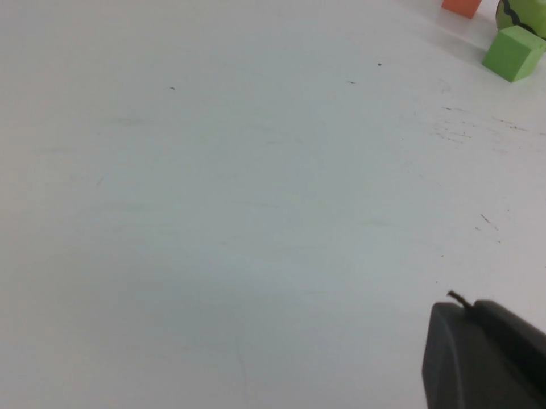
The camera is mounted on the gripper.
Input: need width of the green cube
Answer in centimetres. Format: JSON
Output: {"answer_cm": 4.6}
